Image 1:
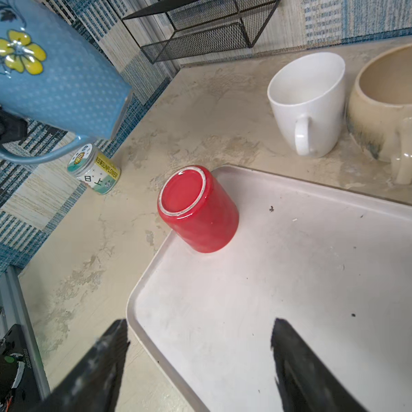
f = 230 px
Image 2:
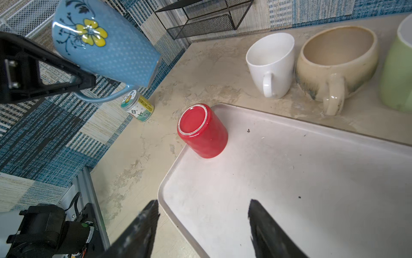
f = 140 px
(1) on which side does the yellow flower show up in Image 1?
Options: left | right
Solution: left
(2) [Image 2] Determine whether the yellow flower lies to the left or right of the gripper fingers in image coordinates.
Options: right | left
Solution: left
